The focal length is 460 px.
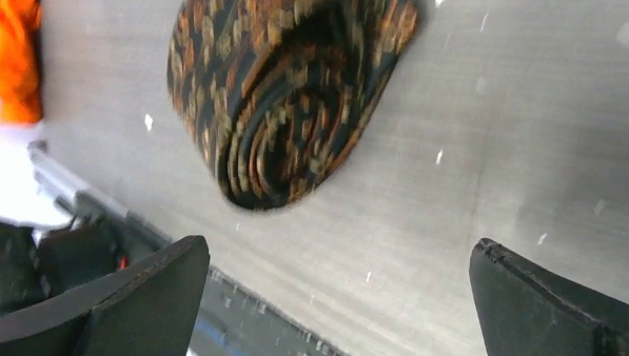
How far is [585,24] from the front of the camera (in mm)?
132

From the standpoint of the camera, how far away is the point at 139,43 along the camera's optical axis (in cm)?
35.2

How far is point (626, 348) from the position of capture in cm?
6.4

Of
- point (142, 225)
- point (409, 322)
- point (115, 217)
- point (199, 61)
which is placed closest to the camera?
point (199, 61)

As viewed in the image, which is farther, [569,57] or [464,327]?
[464,327]

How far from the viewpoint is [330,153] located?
7.99 inches

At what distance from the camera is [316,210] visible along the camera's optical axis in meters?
0.244

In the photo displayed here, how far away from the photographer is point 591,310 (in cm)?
8.0

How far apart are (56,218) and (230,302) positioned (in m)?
0.465

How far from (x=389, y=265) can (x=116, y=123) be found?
12.34 inches

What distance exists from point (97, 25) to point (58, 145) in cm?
23.7

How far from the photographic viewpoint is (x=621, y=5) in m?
0.124

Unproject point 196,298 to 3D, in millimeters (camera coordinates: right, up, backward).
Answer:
(-36, -37, -142)

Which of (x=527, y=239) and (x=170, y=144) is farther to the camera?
(x=170, y=144)

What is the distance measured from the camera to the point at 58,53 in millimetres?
498

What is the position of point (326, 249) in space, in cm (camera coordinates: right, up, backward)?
(0.7, -3.9, -24.6)

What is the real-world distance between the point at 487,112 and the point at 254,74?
0.084 m

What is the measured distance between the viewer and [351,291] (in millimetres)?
238

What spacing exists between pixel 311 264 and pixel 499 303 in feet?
0.496

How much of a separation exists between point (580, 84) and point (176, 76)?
158 millimetres

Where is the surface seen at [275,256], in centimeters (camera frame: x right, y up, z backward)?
(-2.4, -4.9, -28.4)

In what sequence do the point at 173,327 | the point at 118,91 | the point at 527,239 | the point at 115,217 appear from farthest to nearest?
the point at 115,217, the point at 118,91, the point at 527,239, the point at 173,327

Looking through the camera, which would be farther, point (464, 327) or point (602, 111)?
point (464, 327)
